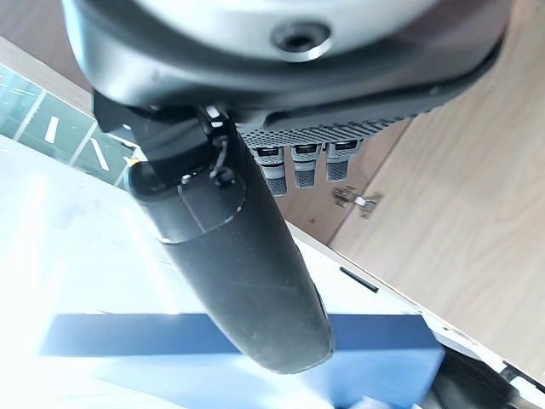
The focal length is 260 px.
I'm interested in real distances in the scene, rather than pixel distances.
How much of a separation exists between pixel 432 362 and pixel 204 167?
0.207 meters

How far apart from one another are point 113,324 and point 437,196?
0.496 m

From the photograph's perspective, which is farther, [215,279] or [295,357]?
[295,357]

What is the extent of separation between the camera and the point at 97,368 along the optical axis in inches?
6.79

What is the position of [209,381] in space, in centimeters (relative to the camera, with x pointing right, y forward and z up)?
(-4.5, 18.8, -12.4)

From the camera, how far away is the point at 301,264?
0.091 meters

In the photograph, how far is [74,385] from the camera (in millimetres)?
185

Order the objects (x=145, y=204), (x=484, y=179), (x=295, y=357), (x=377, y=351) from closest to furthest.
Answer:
(x=145, y=204) → (x=295, y=357) → (x=377, y=351) → (x=484, y=179)

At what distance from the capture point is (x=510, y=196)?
1.336ft

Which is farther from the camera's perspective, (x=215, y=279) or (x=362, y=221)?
(x=362, y=221)

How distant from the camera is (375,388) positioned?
199mm

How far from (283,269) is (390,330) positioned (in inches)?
6.04

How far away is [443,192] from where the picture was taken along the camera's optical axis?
449 millimetres

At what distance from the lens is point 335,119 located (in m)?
0.065

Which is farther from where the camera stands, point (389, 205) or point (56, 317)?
point (389, 205)

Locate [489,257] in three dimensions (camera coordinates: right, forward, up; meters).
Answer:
(0.340, 0.401, -0.071)

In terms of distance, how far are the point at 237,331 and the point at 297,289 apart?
0.025 metres

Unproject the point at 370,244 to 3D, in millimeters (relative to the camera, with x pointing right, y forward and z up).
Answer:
(186, 482, -62)

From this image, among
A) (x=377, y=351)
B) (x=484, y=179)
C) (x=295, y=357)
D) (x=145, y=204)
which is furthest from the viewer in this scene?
(x=484, y=179)

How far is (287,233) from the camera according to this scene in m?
0.085

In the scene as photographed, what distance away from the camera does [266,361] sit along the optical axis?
0.099 m

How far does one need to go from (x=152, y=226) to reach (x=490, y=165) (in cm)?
54.3

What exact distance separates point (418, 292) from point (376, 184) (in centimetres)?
20.6
